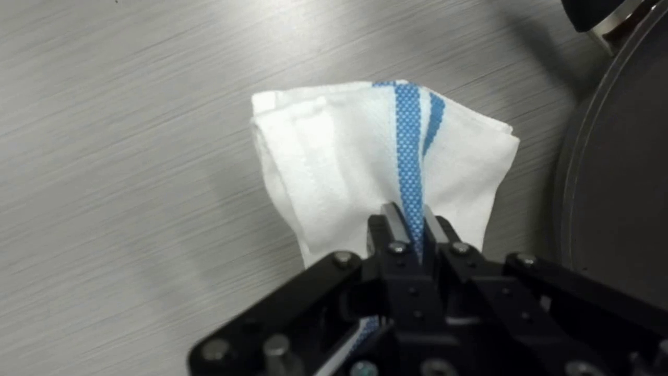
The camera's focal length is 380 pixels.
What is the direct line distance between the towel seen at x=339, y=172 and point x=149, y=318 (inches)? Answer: roughly 7.6 in
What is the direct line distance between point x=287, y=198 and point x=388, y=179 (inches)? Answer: roughly 1.8 in
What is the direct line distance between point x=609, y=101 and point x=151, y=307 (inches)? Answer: roughly 12.9 in
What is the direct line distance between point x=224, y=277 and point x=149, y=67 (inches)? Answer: roughly 5.8 in
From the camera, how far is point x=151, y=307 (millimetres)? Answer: roughly 267 mm
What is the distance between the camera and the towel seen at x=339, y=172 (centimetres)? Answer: roughly 16.5 cm
